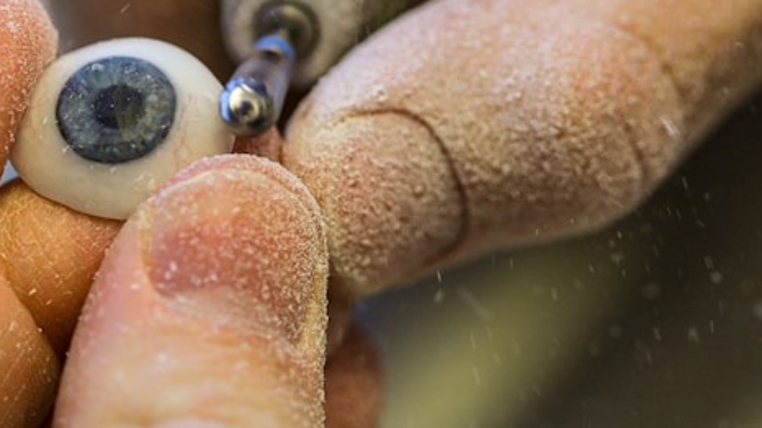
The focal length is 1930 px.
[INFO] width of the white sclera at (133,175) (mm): 21
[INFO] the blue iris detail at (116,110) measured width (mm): 12
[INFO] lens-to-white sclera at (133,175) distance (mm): 184
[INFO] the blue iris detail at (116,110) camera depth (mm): 186
